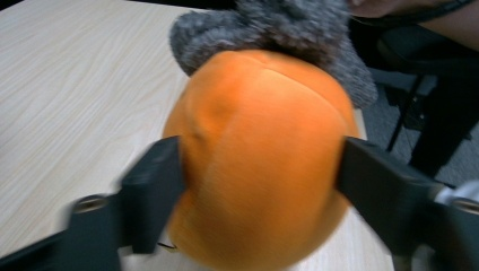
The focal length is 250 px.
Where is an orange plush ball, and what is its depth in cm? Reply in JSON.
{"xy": [261, 119], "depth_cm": 9.7}
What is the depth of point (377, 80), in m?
1.421
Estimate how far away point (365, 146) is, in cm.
8.5
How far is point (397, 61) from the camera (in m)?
0.309
